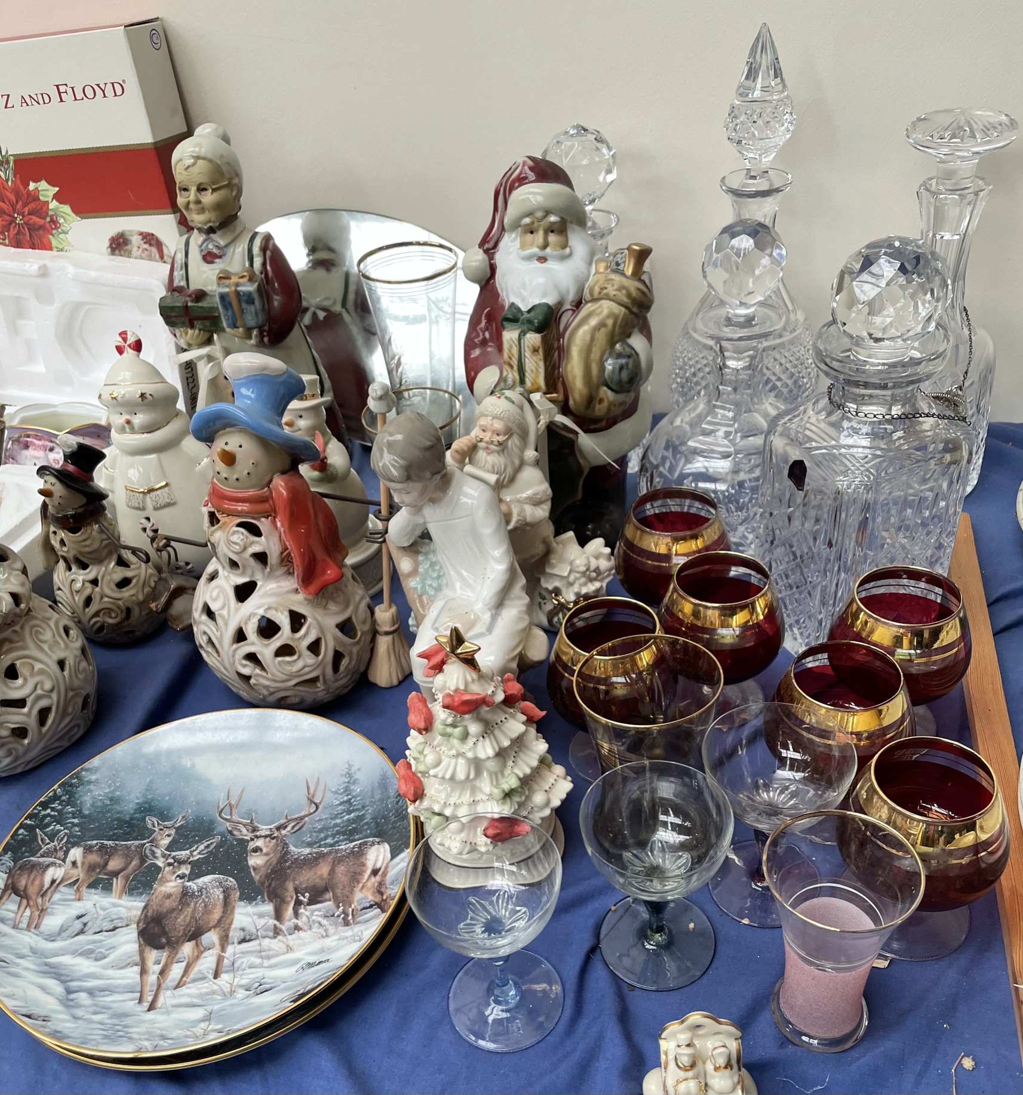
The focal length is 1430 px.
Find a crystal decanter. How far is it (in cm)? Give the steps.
Position in the image: (865, 444)
Endpoints: (819, 641), (915, 240)
Size in the image = sqrt((915 - 819)**2 + (641 - 240)**2) = 412 px
Physical size ~ 22.7 cm
Depth = focal length * physical size / size in the image = 1430 * 22.7 / 412 = 78.8 cm
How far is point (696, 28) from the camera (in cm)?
93.8
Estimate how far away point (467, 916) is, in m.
0.652
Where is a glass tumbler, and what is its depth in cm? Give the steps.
Position in the image: (836, 918)
Endpoints: (814, 1049), (851, 815)
Size in the image = sqrt((851 - 814)**2 + (1049 - 815)**2) = 237 px
Physical size ~ 10.7 cm
Depth = focal length * physical size / size in the image = 1430 * 10.7 / 237 = 64.6 cm
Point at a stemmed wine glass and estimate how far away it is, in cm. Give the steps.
Position in the image: (491, 923)
Endpoints: (473, 814), (515, 1048)
Size in the image = sqrt((515 - 473)**2 + (1048 - 814)**2) = 238 px
Physical size ~ 11.0 cm
Depth = focal length * physical size / size in the image = 1430 * 11.0 / 238 = 66.1 cm
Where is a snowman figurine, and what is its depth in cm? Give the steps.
Position in the image: (274, 553)
Endpoints: (241, 352), (297, 704)
Size in the image = sqrt((297 - 241)**2 + (704 - 352)**2) = 356 px
Physical size ~ 19.6 cm
Depth = focal length * physical size / size in the image = 1430 * 19.6 / 356 = 78.7 cm
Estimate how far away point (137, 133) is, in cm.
100.9
